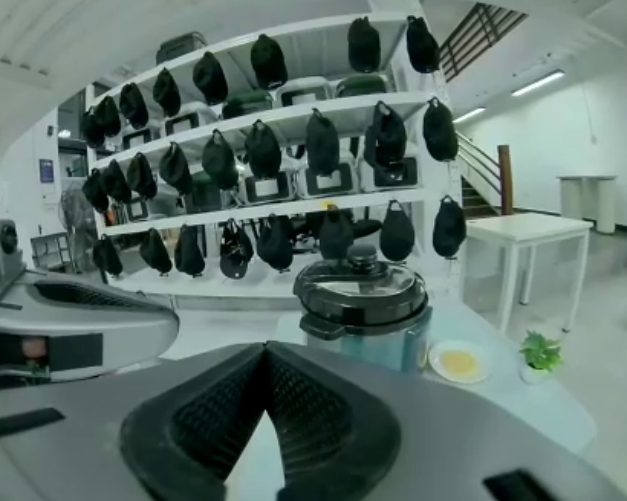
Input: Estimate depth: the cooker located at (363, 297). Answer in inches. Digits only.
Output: 15.2
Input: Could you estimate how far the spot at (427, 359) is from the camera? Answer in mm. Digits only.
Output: 525
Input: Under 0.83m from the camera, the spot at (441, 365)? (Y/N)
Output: Y
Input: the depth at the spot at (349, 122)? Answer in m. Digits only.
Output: 1.165
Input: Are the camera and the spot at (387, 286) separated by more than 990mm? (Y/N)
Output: N
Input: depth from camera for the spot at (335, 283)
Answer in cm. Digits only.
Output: 42.2
